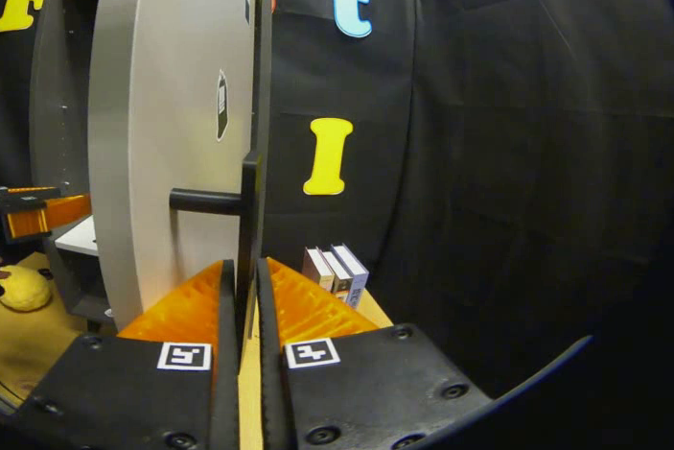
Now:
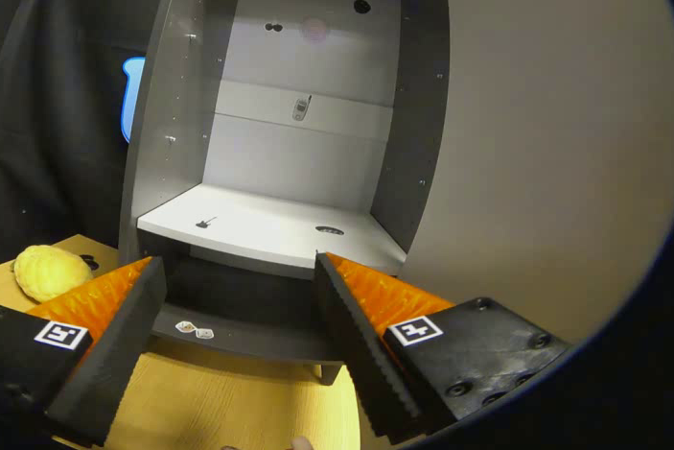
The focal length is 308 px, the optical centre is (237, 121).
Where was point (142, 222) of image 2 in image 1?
[58, 243]
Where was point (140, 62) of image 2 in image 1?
hidden
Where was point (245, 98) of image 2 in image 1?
hidden
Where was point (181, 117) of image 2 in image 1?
[71, 165]
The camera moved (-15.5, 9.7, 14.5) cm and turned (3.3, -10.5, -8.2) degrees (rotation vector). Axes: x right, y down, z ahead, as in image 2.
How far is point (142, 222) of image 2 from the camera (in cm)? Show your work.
Match in image 1: (58, 243)
Lens distortion: too large to triangulate
Depth ≈ 34.8 cm
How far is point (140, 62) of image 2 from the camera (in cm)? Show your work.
Match in image 1: hidden, so can't triangulate
Depth ≈ 79.0 cm
